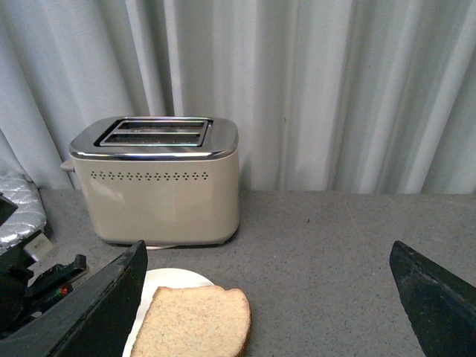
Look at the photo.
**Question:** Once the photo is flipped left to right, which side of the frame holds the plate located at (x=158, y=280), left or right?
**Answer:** Right

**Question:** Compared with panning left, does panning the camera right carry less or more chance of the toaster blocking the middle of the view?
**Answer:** Less

